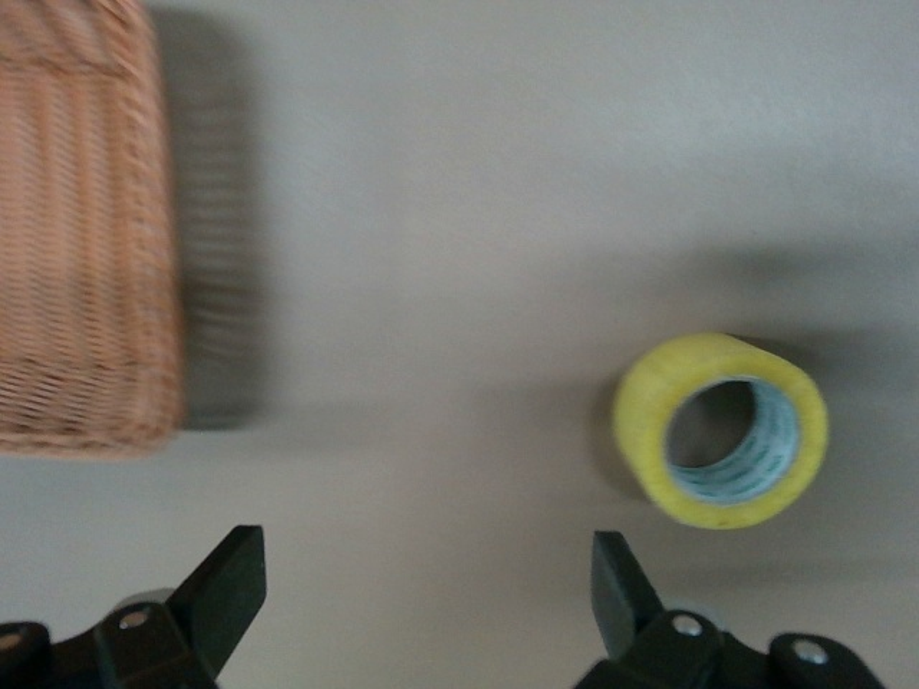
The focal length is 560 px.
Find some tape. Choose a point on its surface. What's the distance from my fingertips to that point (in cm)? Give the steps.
Where the fingertips would meet: pixel (429, 561), depth ≈ 16.4 cm
Tape: pixel (744, 488), depth ≈ 33.0 cm
Forward = object depth - fingertip depth = 33.0 - 16.4 = 16.6 cm
Right of the fingertips ≈ 17.8 cm
Down from the fingertips ≈ 2.0 cm
Distance = √(forward² + right² + down²) = √(16.6² + 17.8² + 2.0²) = 24.4 cm
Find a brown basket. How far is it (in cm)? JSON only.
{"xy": [91, 362], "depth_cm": 35.0}
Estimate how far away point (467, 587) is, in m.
0.390
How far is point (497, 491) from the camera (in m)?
0.373
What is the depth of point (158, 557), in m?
0.385
